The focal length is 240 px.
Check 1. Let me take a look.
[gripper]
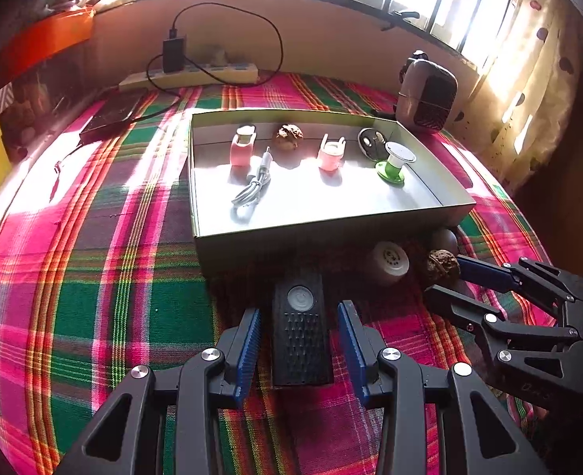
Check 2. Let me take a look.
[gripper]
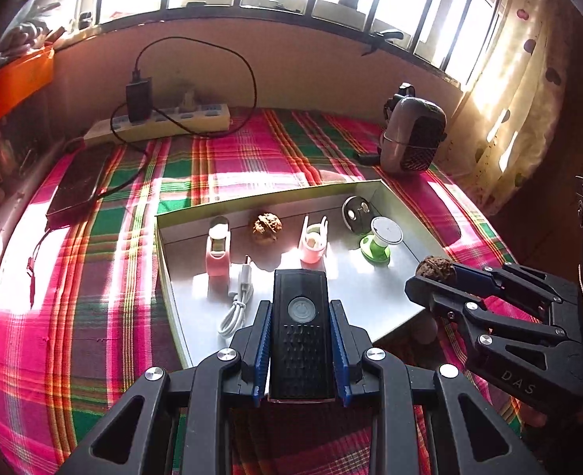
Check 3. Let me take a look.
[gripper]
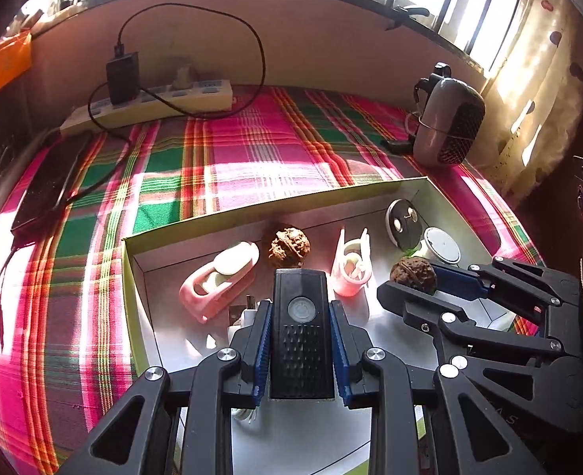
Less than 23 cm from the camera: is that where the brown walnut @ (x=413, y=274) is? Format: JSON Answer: {"answer": true}
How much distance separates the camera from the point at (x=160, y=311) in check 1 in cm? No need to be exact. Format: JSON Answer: {"answer_cm": 12}
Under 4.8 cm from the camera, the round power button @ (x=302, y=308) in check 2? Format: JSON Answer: {"answer": false}
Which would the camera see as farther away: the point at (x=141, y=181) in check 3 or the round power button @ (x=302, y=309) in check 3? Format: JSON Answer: {"answer": "point at (x=141, y=181) in check 3"}
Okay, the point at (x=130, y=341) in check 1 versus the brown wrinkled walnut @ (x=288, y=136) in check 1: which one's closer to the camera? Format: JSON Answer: {"answer": "point at (x=130, y=341) in check 1"}
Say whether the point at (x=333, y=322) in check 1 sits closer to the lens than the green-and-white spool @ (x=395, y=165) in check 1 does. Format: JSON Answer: {"answer": true}
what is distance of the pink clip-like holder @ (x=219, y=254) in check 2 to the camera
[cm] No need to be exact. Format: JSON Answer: {"answer_cm": 18}
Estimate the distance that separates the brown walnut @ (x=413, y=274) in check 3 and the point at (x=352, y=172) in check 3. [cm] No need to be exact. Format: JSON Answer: {"answer_cm": 14}
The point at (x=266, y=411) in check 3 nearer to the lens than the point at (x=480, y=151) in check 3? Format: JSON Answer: {"answer": true}
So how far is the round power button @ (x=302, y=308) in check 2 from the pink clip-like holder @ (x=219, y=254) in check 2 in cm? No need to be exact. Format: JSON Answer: {"answer_cm": 9}
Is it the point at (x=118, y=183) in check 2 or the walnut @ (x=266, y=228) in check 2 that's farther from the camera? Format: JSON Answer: {"answer": "point at (x=118, y=183) in check 2"}
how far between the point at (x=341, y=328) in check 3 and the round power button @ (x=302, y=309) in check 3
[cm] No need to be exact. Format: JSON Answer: {"answer_cm": 2}
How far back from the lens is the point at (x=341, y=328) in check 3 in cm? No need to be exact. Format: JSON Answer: {"answer_cm": 9}
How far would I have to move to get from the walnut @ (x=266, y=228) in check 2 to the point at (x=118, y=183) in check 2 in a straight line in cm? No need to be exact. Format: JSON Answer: {"answer_cm": 20}
